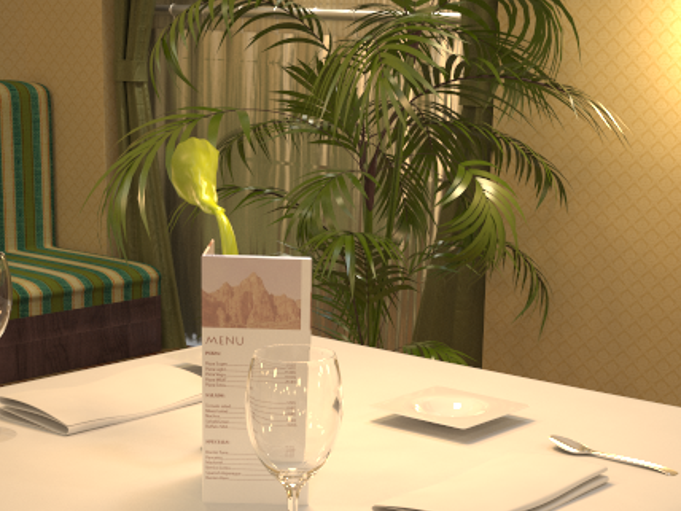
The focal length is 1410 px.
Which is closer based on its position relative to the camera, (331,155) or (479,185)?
(479,185)

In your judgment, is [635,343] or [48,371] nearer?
[635,343]

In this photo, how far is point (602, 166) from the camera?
172 inches

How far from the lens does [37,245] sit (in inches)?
236

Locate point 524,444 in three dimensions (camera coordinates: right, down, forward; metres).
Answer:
(0.24, 0.24, 1.79)

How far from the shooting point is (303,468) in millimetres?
1245

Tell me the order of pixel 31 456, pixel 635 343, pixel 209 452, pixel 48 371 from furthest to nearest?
1. pixel 48 371
2. pixel 635 343
3. pixel 31 456
4. pixel 209 452

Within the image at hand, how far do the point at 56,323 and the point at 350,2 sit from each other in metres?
1.59

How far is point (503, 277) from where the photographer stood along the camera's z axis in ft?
13.9

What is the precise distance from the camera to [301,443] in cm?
123

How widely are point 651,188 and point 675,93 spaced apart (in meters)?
0.29

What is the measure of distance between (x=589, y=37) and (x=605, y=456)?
2.81m

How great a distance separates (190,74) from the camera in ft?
18.9

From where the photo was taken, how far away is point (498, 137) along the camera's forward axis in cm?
422

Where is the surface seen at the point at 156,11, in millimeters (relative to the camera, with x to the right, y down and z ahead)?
(-723, -960, 5795)

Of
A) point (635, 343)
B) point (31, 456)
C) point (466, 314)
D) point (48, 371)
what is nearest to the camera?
point (31, 456)

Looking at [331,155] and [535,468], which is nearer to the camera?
[535,468]

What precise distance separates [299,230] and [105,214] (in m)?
2.13

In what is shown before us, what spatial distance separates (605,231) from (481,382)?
2353 millimetres

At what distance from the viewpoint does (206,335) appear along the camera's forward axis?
1.52 metres

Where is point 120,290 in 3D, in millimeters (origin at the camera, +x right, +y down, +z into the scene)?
(-841, 139, 5508)

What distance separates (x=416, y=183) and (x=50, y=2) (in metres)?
2.04

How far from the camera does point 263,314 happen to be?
4.97ft
